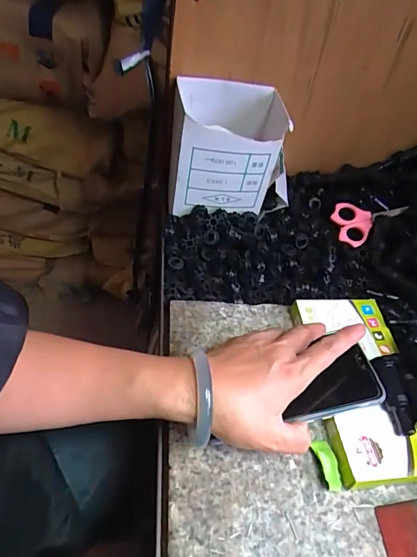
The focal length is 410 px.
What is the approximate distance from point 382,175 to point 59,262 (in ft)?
3.511

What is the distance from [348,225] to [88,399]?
38.8 centimetres

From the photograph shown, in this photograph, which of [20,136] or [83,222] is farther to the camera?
[83,222]

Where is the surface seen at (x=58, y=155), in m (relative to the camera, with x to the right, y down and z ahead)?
(-0.376, -0.309, 1.022)

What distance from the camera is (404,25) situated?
1.466ft

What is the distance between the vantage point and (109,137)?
3.186 feet

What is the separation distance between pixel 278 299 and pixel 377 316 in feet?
0.345

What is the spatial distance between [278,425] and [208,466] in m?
0.070

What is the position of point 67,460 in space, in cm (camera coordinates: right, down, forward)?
(-14.7, 19.1, 43.1)

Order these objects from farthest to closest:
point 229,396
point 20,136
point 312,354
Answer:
1. point 20,136
2. point 312,354
3. point 229,396

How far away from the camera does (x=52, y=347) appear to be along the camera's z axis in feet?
1.009

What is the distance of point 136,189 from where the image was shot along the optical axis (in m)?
1.115

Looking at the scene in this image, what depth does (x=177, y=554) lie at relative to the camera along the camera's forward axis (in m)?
0.280

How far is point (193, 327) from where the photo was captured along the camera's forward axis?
1.334 feet

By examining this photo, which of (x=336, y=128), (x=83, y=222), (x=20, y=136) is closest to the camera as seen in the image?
(x=336, y=128)

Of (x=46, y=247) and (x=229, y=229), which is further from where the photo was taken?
(x=46, y=247)

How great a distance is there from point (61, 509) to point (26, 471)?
53 millimetres

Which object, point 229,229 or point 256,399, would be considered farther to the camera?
point 229,229

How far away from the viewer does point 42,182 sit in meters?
1.080

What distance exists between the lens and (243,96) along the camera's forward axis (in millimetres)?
482

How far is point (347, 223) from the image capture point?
52.3cm

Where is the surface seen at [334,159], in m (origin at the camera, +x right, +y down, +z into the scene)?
(0.183, -0.173, 0.587)

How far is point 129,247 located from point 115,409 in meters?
1.034
